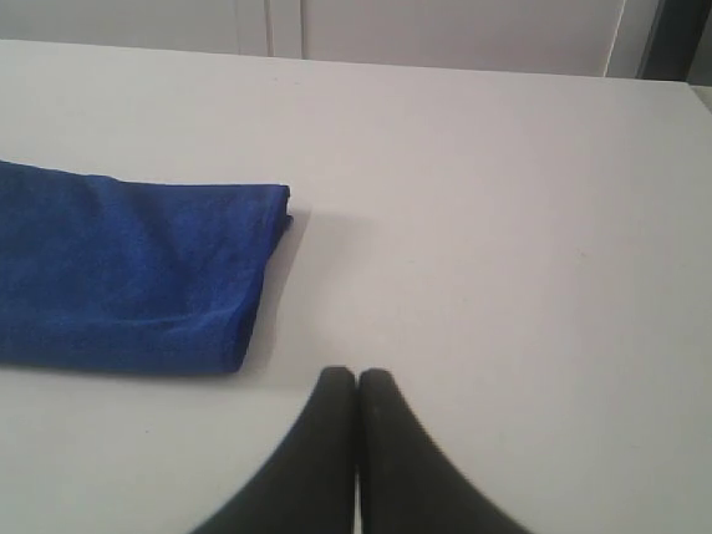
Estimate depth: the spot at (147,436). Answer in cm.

About 30.1 cm from the camera.

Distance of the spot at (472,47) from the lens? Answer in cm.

I'd say 85.1 cm.

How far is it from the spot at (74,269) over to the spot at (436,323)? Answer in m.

approx 0.225 m

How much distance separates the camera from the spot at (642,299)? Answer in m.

I'd say 0.385 m.

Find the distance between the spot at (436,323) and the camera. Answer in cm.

36.5 cm from the camera.

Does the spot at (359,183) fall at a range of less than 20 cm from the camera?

no

